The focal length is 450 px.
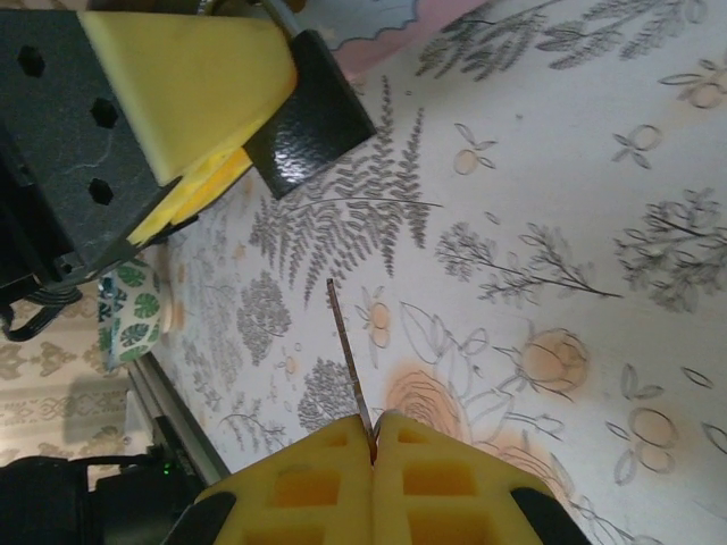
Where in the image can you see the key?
[347, 346]

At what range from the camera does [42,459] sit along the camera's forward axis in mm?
334

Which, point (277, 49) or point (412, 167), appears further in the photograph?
point (412, 167)

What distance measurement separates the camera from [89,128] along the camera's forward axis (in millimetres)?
91

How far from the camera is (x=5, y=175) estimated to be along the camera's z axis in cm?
10.7

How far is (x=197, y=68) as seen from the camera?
9.0 cm

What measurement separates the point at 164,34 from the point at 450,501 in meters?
0.10

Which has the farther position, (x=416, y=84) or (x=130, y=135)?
(x=416, y=84)

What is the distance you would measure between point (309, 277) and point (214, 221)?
0.499 ft

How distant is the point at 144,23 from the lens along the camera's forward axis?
3.36 inches

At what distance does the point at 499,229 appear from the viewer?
12.9 cm

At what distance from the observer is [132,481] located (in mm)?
349

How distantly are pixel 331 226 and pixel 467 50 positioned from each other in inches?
3.67

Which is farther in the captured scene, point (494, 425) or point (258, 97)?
point (494, 425)

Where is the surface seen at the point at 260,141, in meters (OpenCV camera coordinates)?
(-0.027, -0.033, 0.111)

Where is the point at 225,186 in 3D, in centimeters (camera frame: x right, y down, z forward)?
(-4.4, -2.6, 13.7)

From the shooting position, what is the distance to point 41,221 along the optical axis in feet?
0.38

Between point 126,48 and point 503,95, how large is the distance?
97mm
